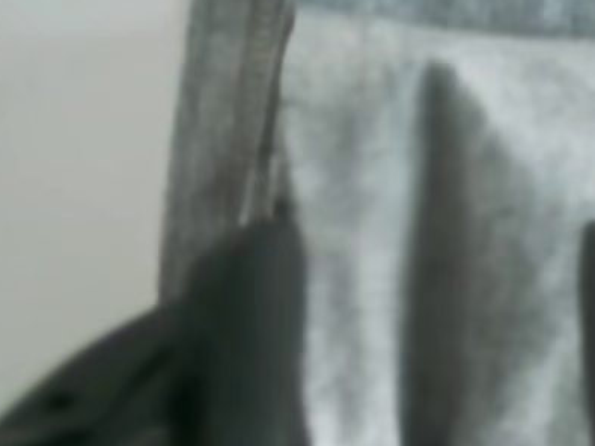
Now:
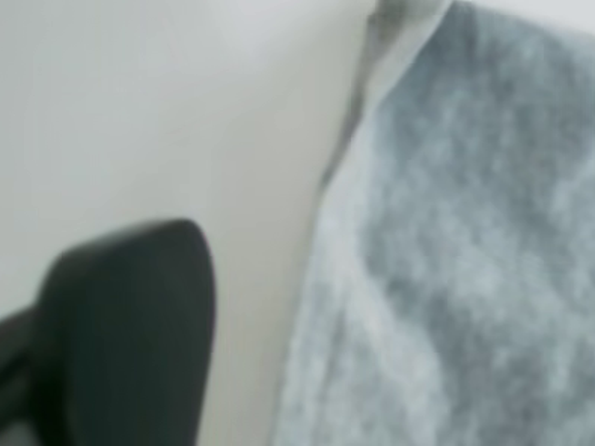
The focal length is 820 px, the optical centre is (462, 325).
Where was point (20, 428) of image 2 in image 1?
on the gripper
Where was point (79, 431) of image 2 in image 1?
on the gripper
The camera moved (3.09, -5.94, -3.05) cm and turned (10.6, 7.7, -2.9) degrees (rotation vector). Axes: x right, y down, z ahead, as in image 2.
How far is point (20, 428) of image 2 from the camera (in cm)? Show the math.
Match in image 1: it moves with the camera, so can't triangulate
Estimated depth ~ 7.7 cm
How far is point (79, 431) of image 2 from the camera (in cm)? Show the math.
Match in image 1: it moves with the camera, so can't triangulate
Estimated depth ~ 7.9 cm
